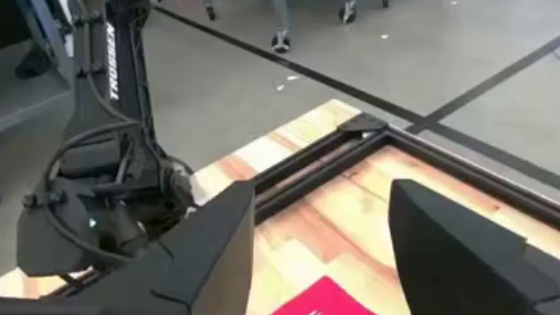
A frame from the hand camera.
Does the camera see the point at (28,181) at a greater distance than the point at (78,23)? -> yes
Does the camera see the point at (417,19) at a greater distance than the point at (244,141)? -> yes
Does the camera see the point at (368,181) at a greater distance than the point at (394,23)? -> no
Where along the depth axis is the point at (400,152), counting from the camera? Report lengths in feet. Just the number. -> 2.5
